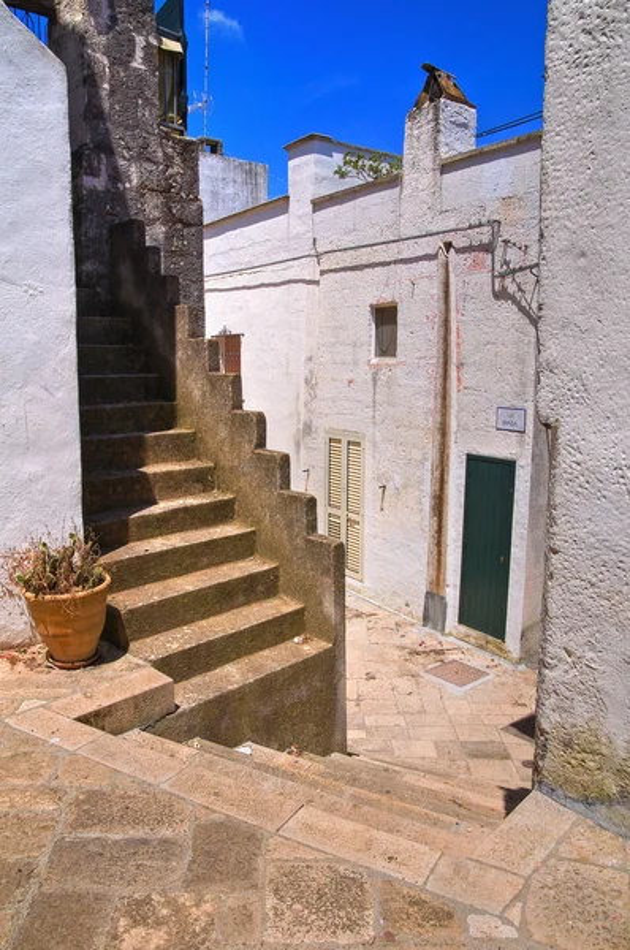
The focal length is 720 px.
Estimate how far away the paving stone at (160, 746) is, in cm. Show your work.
Opposite edges: (128, 732), (190, 760)
True size ~ 31.5 cm
Size in pixels = sqrt((190 - 128)**2 + (760 - 732)**2) = 68 px
Distance = focal length * true size / size in pixels = 720 * 31.5 / 68 = 333.5 cm
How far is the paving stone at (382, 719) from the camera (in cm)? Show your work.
Opposite edges: (364, 718), (405, 722)
True size ~ 41.8 cm
Size in pixels = sqrt((405 - 364)**2 + (722 - 718)**2) = 41 px
Distance = focal length * true size / size in pixels = 720 * 41.8 / 41 = 734.0 cm
